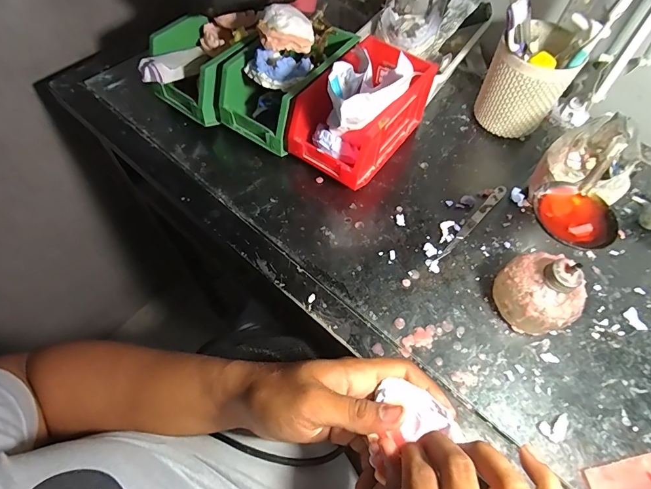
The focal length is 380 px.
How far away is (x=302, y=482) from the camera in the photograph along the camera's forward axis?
0.990 feet

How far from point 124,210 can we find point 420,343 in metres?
0.733

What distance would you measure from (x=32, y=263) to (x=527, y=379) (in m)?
0.845

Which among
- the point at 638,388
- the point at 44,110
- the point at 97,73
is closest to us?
the point at 638,388

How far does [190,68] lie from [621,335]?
0.573m

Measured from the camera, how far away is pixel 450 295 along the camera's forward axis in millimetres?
396

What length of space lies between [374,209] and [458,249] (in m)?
0.107

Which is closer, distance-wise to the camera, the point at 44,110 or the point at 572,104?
the point at 572,104

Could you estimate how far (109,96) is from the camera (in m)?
0.523

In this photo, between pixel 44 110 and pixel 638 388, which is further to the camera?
pixel 44 110

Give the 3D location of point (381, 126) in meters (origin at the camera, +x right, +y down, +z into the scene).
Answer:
(0.060, -0.125, 0.399)

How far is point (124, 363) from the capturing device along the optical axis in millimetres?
332

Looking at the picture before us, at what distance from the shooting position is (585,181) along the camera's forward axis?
33.7 centimetres

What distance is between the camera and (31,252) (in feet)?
2.336

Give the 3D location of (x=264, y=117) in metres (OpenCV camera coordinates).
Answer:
(-0.079, -0.166, 0.491)

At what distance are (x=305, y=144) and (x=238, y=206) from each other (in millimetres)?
108

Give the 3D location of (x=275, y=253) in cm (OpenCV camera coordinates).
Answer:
(-5.6, 1.0, 41.9)

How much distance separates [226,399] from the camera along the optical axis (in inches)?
11.33

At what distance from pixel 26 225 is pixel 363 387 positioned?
703 mm

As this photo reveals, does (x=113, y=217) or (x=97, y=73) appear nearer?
(x=97, y=73)

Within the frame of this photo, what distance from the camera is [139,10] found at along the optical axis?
2.002ft

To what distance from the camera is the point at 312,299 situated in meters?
0.391

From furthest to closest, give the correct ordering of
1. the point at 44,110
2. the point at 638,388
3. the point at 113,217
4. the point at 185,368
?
the point at 113,217
the point at 44,110
the point at 638,388
the point at 185,368
